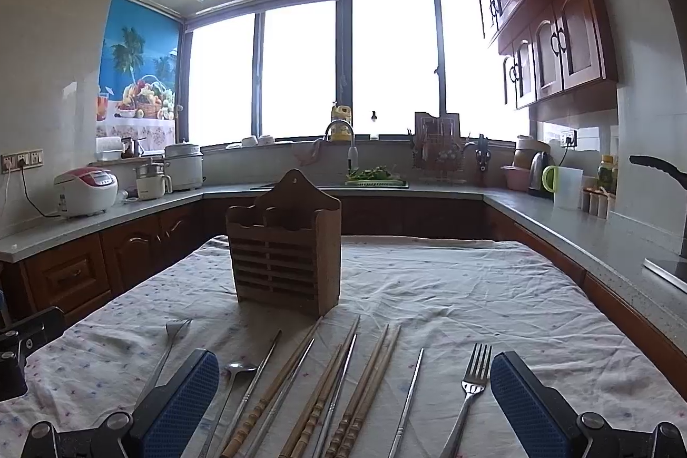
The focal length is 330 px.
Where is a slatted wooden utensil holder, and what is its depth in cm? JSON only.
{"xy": [286, 254], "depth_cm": 39.9}
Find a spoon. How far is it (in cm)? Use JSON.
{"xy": [221, 415], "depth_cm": 23.7}
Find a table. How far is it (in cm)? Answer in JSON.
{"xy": [531, 296], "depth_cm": 44.9}
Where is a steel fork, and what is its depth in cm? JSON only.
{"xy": [165, 354], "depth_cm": 31.1}
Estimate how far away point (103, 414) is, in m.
0.20
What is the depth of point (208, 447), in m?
0.20
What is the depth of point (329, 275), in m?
0.42
